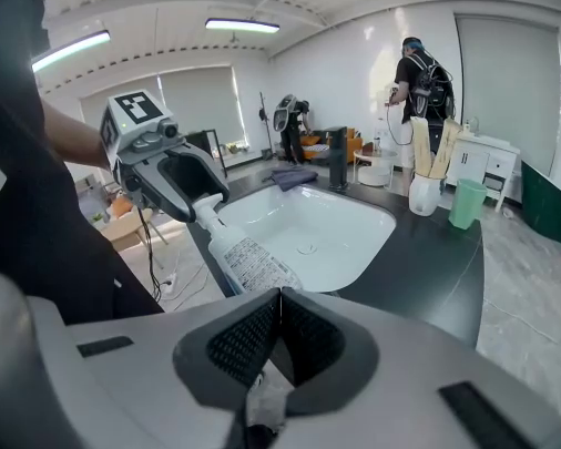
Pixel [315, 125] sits 3.31 m from the camera.
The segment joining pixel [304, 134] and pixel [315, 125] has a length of 0.33 m.
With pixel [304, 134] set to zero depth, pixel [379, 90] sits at -1.55 m.
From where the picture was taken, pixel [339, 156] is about 0.43 m away.
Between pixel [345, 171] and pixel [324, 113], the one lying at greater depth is pixel [324, 113].
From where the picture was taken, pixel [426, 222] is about 0.30 m away.
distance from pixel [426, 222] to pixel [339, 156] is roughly 0.28 m
